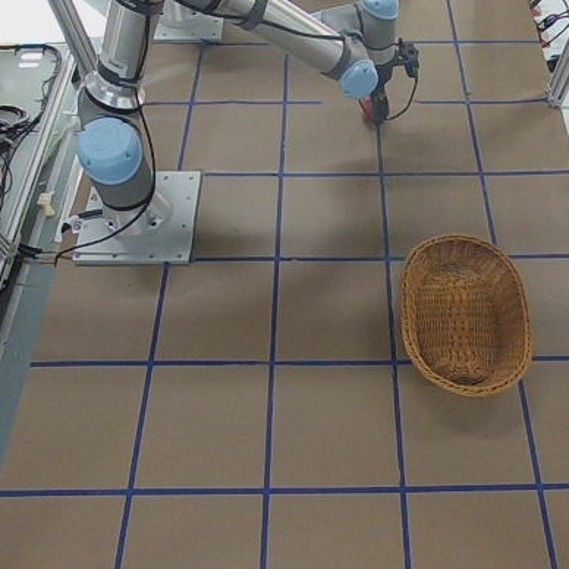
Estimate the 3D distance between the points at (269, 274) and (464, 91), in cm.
74.9
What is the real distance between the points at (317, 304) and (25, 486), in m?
0.62
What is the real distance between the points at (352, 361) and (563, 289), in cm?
47.4
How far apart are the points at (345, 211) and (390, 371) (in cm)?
39.7
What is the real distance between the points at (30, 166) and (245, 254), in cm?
148.7
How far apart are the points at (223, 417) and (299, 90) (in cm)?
89.0
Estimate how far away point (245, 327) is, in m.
1.10
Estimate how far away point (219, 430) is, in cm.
100.0
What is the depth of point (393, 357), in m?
1.07
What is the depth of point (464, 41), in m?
1.54
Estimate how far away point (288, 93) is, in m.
1.44
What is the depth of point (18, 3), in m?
1.28
